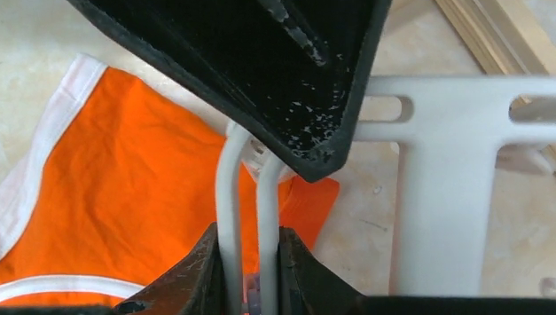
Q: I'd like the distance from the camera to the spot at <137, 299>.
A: about 7.7 centimetres
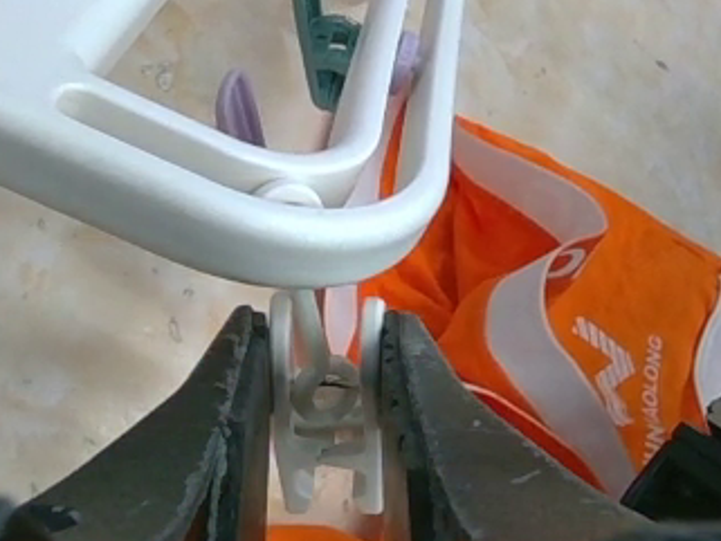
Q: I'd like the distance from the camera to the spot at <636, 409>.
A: about 33.9 centimetres
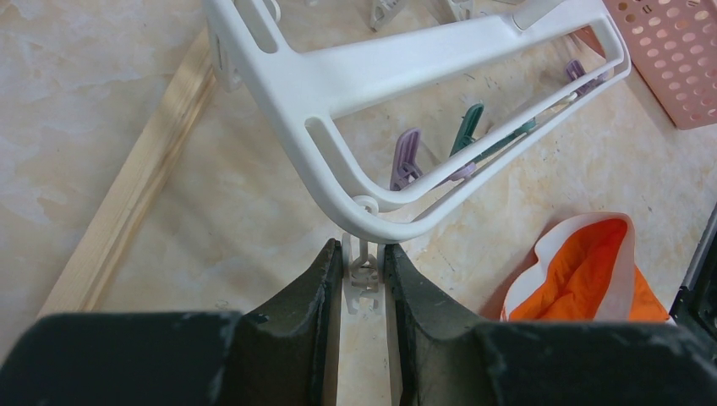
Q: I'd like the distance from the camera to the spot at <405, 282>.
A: about 10.0 centimetres
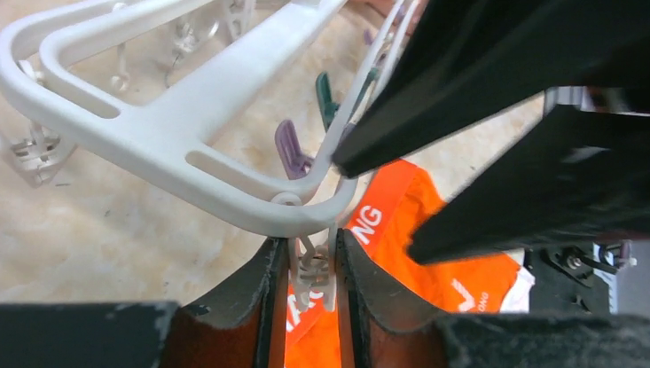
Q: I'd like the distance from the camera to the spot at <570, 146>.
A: about 11.9 centimetres
